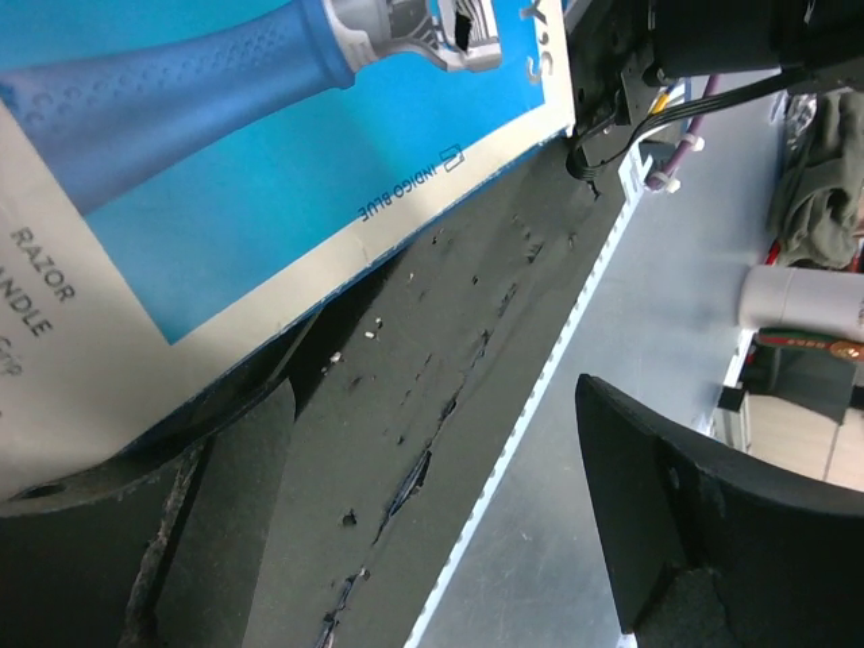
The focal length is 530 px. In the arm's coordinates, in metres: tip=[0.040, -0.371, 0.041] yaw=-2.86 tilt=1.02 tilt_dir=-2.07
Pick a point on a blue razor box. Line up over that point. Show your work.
Blue razor box: pixel (272, 174)
Where the gripper would land: (355, 368)
Offset right in the picture: about -0.046 m
Offset up in the picture: about 0.058 m
Picture right, in the arm's axes = (cos(yaw), sin(yaw)) = (cos(-2.86), sin(-2.86)) = (-0.961, -0.278)
Picture up, in the arm's axes = (-sin(yaw), cos(yaw)) = (0.278, -0.961)
Move = offset right * picture right + offset up * picture up = -0.046 * (-0.961, -0.278) + 0.058 * (0.278, -0.961) = (0.060, -0.043) m
Target = tip + move = (0.040, -0.371) + (0.060, -0.043) = (0.100, -0.414) m
Distance to move = sqrt(0.060^2 + (-0.043)^2) = 0.074 m
Already lined up (within 0.02 m)? 0.074 >= 0.02, so no
